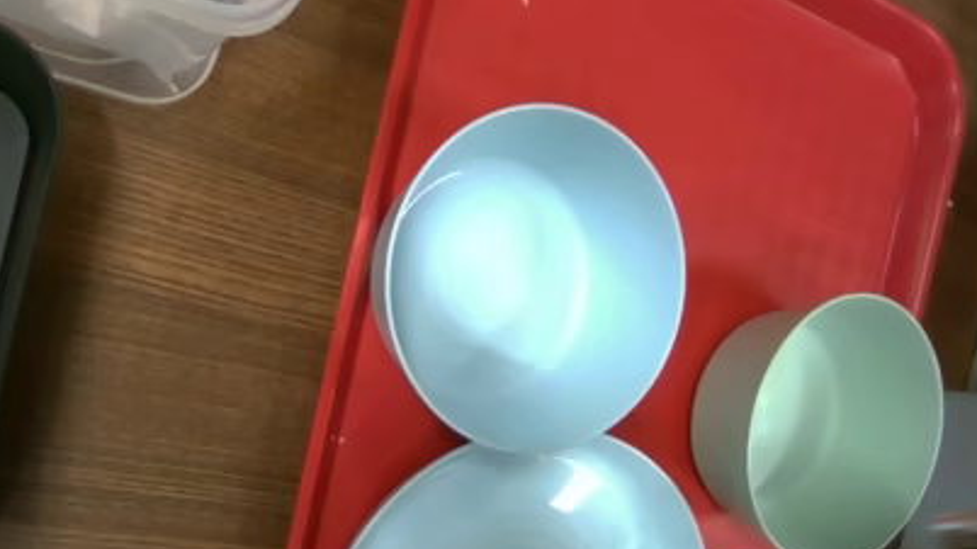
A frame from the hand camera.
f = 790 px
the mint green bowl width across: 11.4 centimetres.
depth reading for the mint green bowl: 38.4 centimetres.
